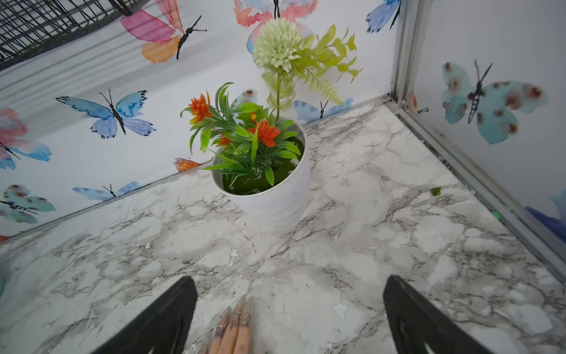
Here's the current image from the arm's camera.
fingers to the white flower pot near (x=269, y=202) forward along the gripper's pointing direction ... 12.7 centimeters
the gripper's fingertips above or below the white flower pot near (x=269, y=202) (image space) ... below
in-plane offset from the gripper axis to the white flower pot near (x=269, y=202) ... 1.8 centimeters left, 3.8 centimeters down
